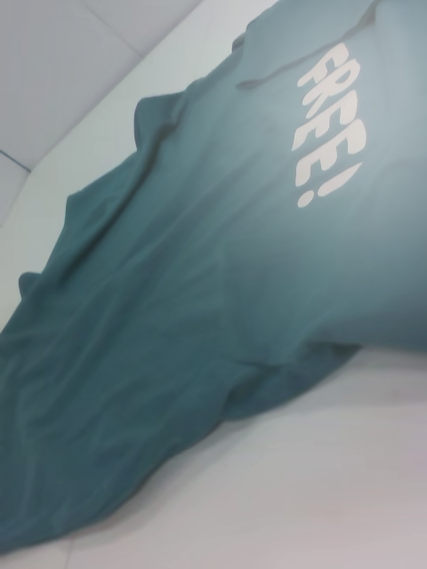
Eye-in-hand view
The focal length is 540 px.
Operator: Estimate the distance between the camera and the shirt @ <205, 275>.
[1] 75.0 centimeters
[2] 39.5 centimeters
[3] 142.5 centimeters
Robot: 2
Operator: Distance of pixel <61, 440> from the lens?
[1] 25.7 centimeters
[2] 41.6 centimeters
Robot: 2
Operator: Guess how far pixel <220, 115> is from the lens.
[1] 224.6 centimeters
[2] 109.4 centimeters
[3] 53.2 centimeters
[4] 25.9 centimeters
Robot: 3
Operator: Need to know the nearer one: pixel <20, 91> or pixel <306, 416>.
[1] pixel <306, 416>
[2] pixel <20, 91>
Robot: 1
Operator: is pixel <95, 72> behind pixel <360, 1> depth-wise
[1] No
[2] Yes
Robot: 2
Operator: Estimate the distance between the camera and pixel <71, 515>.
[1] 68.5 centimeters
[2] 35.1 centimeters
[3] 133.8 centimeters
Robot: 2
